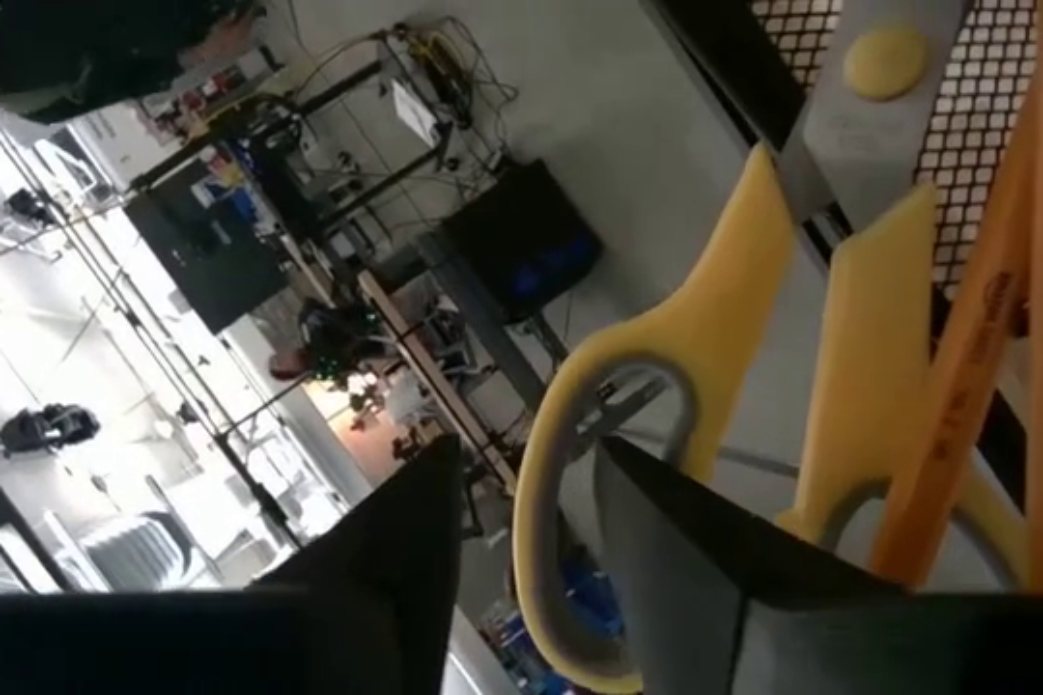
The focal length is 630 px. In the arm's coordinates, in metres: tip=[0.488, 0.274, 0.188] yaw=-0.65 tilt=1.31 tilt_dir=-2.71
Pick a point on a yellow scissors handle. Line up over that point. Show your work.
Yellow scissors handle: pixel (696, 336)
Spot straight below the gripper: (561, 444)
Error right in the image ≈ -0.004 m
Error up in the image ≈ 0.012 m
Image right, in the arm's axes = (cos(yaw), sin(yaw)) = (cos(-0.65), sin(-0.65)) = (0.796, -0.605)
Image up, in the arm's axes = (-sin(yaw), cos(yaw)) = (0.605, 0.796)
Move = error right × image right + error up × image up = -0.004 × (0.796, -0.605) + 0.012 × (0.605, 0.796) = (0.004, 0.012) m
New position = tip + move = (0.488, 0.274) + (0.004, 0.012) = (0.492, 0.286) m
Distance to move = √(0.004² + 0.012²) = 0.013 m
Lined up before the move (within 0.02 m)? 0.013 < 0.02, so yes
